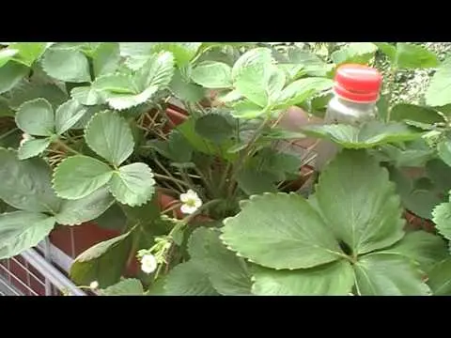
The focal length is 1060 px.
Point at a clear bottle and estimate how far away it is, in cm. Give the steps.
Pixel: (350, 102)
Endpoints: (318, 168), (368, 67)
Size in the image = √((368 - 318)² + (168 - 67)²) = 113 px
Actual size ≈ 9.0 cm
Distance from the camera = focal length × actual size / size in the image = 1060 × 9.0 / 113 = 84.4 cm
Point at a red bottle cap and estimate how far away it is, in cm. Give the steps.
Pixel: (358, 83)
Endpoints: (334, 79), (380, 87)
Size in the image = √((380 - 334)² + (87 - 79)²) = 47 px
Actual size ≈ 3.6 cm
Distance from the camera = focal length × actual size / size in the image = 1060 × 3.6 / 47 = 81.2 cm
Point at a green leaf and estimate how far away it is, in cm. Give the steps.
Pixel: (280, 233)
Endpoints: (224, 221), (339, 248)
Size in the image = √((339 - 224)² + (248 - 221)²) = 118 px
Actual size ≈ 8.3 cm
Distance from the camera = focal length × actual size / size in the image = 1060 × 8.3 / 118 = 74.6 cm
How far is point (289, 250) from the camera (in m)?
0.73
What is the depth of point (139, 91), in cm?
86.2
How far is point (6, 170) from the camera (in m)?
0.89
